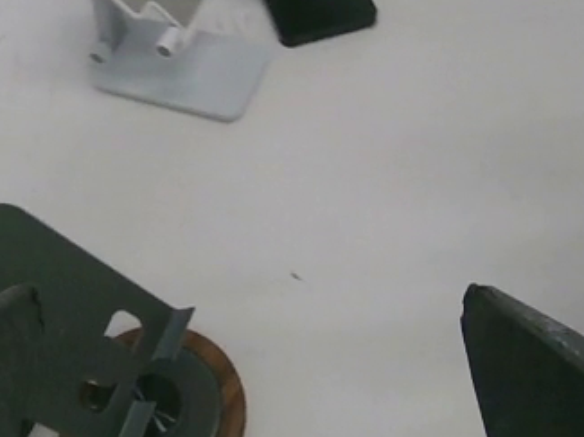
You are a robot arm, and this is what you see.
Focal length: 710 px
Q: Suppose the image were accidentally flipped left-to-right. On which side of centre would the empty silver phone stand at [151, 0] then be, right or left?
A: right
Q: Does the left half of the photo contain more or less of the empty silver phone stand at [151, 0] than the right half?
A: more
